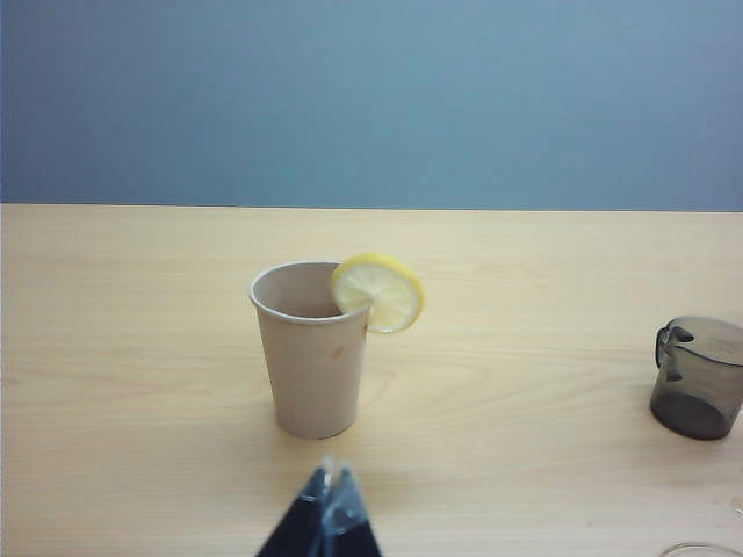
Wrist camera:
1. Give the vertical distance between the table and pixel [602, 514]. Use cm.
about 0.0 cm
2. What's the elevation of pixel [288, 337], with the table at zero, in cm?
about 8.1 cm
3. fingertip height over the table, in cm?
about 16.3 cm
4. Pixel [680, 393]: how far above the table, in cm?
about 2.8 cm
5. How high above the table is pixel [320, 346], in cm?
about 7.6 cm
